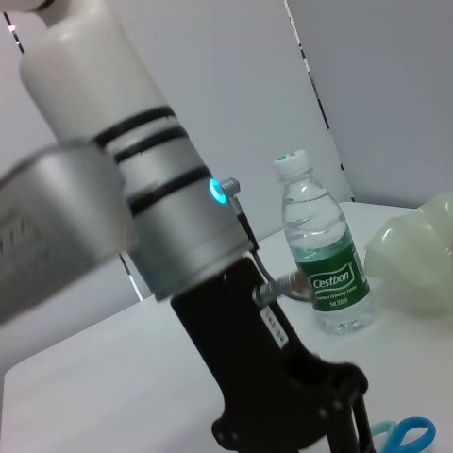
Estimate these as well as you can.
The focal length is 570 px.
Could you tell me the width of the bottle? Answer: Around 2.2 inches
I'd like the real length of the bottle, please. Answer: Around 7.0 inches
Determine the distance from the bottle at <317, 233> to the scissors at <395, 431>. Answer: Around 7.6 inches
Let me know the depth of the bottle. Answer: Around 20.5 inches
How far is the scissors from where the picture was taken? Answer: Around 15.0 inches
